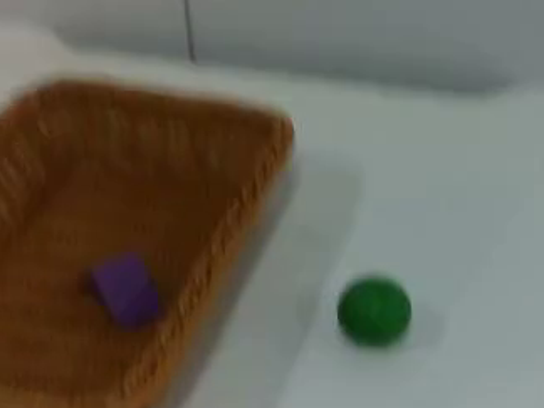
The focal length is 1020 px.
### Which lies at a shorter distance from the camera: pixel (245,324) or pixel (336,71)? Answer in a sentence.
That would be pixel (245,324).

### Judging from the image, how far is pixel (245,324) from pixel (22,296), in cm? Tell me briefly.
Approximately 14.1 cm.

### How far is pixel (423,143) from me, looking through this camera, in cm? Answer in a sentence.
Pixel (423,143) sits about 78.3 cm away.

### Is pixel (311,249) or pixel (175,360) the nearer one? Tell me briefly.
Pixel (175,360), it seems.

